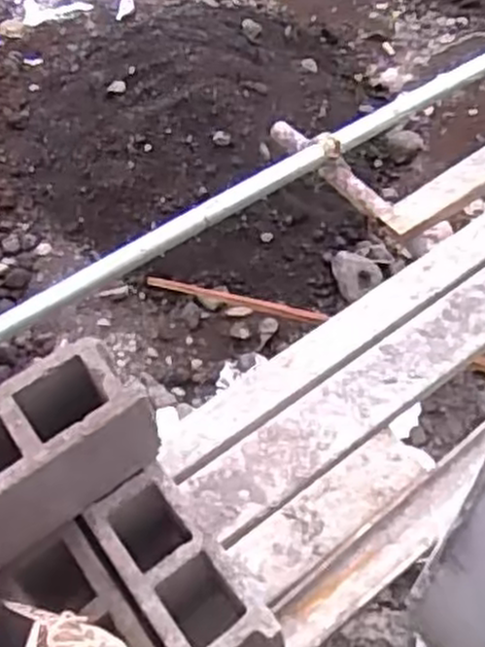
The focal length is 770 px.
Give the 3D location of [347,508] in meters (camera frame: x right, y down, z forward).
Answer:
(0.172, 0.301, 1.300)

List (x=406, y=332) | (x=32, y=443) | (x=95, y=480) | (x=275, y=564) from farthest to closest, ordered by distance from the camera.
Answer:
(x=406, y=332), (x=275, y=564), (x=95, y=480), (x=32, y=443)

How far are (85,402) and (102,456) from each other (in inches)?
3.02

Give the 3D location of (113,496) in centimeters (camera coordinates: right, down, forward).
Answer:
(-18.1, 23.9, 109.5)

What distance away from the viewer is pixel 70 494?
1.044 meters

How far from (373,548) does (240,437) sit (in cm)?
28.3

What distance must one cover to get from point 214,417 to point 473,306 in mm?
546

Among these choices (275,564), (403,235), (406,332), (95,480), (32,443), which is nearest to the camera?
(32,443)

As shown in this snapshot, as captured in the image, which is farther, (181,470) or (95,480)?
(181,470)

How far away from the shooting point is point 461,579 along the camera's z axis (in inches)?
37.26

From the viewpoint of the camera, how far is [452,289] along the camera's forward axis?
150.8 centimetres

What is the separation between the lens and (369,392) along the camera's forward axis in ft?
4.614

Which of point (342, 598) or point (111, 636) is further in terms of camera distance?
point (342, 598)

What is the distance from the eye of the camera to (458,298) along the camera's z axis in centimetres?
150.2

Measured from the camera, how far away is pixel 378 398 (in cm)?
140.0

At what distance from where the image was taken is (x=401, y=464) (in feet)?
4.416

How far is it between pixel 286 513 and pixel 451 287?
0.551m

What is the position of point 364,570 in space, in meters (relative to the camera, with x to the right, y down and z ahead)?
(0.195, 0.392, 1.275)

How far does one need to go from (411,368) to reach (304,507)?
12.87 inches

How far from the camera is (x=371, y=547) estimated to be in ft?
4.211

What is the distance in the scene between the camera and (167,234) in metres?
1.613

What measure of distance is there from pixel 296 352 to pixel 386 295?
22.2 cm

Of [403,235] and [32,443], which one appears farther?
[403,235]
